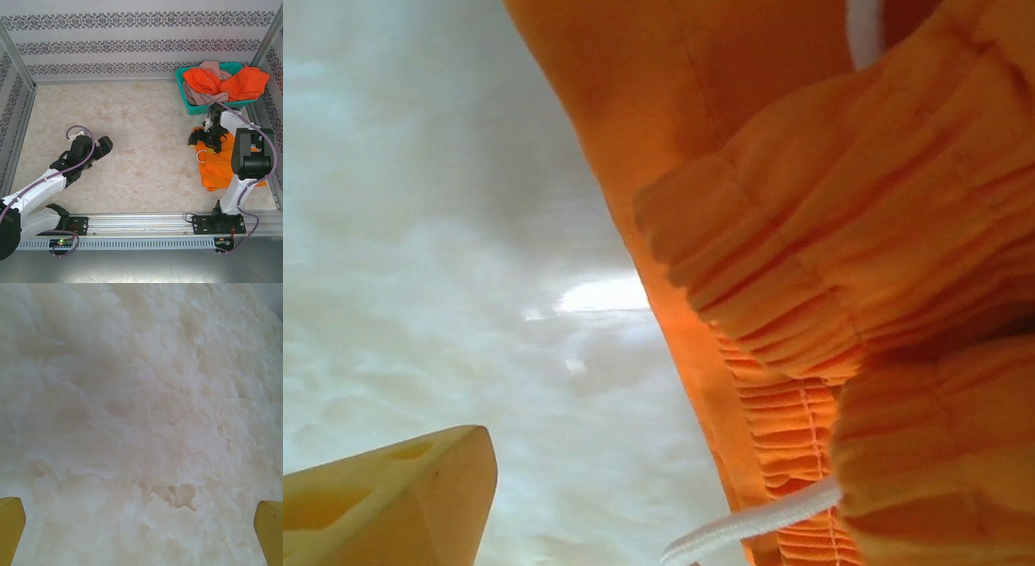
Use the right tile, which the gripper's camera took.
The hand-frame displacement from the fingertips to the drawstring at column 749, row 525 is 0.3 inches to the right, 0.7 inches down and 0.0 inches back.
